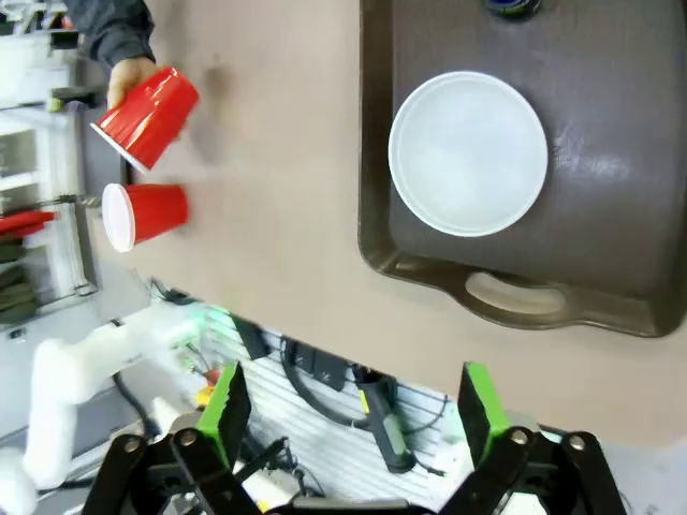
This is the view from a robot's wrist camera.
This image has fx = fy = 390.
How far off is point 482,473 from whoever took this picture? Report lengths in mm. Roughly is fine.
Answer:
77 mm.
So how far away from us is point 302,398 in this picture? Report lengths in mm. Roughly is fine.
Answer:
730 mm.
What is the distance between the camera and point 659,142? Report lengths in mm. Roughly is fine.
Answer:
208 mm.
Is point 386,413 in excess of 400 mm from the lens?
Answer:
Yes.
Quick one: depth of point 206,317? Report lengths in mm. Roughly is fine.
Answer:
868 mm.
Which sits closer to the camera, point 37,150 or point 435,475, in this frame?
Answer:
Point 435,475.
